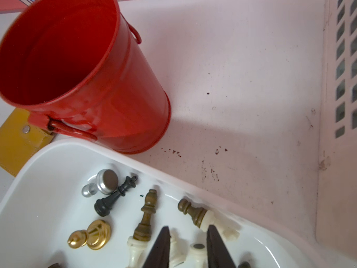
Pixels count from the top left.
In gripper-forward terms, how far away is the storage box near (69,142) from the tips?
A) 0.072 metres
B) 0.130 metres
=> A
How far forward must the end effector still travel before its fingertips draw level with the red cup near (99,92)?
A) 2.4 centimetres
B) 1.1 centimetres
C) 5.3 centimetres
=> C
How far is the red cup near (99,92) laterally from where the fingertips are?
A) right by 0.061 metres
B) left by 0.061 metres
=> B
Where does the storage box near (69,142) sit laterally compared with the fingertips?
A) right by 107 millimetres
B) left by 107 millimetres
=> B
